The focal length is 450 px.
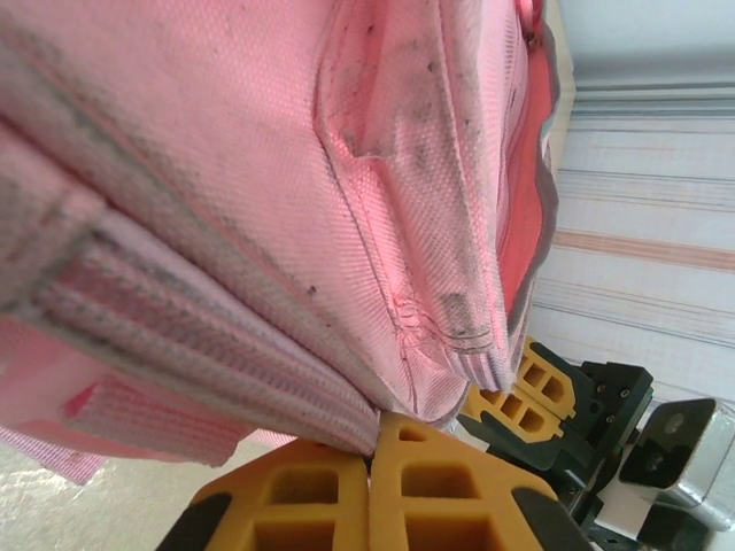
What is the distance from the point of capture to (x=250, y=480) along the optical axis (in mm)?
67

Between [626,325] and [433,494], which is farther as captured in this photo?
[626,325]

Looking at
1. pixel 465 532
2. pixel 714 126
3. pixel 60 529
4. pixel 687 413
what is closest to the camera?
pixel 465 532

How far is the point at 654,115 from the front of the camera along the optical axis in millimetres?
709

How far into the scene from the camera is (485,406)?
0.216 m

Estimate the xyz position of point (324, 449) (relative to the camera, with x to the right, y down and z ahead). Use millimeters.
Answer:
(-7, 30, 76)

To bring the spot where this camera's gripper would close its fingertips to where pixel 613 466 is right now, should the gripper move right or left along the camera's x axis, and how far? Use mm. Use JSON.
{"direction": "right", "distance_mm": 120}

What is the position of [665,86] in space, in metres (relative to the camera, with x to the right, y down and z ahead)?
(0.481, -0.296, 0.704)

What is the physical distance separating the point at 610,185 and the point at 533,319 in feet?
0.828

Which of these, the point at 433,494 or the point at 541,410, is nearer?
the point at 433,494

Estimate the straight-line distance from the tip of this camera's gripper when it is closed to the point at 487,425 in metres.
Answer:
0.140

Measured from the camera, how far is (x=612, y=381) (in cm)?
23.4

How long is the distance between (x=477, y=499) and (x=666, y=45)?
0.852 m

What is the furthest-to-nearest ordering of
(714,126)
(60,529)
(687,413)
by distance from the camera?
1. (714,126)
2. (687,413)
3. (60,529)

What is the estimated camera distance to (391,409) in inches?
3.32

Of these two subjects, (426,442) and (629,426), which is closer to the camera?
(426,442)

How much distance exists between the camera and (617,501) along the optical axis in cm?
20.3

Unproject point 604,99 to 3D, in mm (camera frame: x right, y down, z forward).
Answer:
(408, -293, 749)

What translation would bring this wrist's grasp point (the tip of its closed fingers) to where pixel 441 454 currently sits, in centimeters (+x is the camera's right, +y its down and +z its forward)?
(1.2, -0.4, -2.0)

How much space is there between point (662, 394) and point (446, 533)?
735mm

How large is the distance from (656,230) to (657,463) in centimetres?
61.7

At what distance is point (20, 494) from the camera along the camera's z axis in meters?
0.142

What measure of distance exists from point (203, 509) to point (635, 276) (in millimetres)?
768

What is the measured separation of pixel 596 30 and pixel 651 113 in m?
0.158

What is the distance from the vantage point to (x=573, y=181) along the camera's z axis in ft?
2.478

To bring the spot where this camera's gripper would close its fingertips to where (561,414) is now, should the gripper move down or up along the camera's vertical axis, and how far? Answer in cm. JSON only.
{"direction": "down", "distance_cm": 3.5}

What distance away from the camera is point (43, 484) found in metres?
0.147
